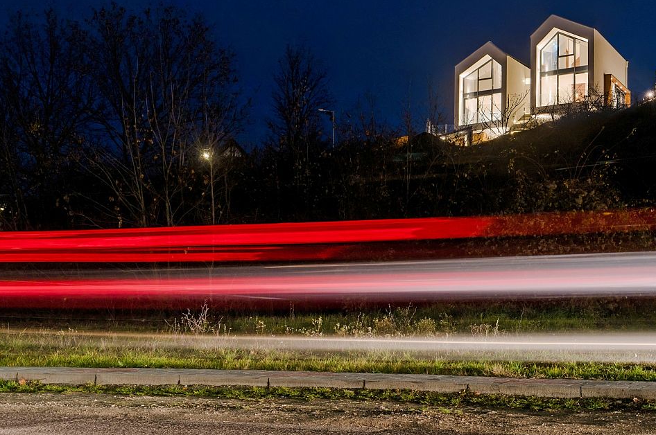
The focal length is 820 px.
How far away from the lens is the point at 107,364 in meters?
12.4

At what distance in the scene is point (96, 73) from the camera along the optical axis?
1173 inches

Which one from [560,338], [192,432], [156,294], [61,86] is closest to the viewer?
[192,432]

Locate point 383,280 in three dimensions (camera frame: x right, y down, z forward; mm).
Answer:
(1284, 1478, 19069)

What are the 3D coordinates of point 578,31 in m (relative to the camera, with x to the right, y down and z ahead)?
(18.80, -13.96, 61.41)

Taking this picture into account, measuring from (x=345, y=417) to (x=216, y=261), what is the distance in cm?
1444

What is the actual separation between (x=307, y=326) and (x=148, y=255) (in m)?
5.96

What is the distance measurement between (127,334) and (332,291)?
448cm

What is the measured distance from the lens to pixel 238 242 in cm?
2167

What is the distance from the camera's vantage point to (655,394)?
9.03 meters

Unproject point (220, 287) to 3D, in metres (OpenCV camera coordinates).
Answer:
(-2.46, 1.59, 18.78)

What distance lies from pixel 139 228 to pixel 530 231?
10691 mm

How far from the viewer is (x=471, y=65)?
64653 mm

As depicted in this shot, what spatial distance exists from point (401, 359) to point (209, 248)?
10.2 metres

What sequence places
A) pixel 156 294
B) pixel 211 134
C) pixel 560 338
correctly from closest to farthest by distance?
pixel 560 338 < pixel 156 294 < pixel 211 134

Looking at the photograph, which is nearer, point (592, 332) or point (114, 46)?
point (592, 332)

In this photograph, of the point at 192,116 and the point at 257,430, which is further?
the point at 192,116

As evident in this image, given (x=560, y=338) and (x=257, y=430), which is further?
(x=560, y=338)

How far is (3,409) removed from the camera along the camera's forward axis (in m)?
9.10

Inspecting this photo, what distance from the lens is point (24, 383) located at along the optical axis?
10.9 metres

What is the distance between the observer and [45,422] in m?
8.28

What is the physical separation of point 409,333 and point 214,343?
3901 mm

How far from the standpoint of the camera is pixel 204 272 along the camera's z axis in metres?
22.5
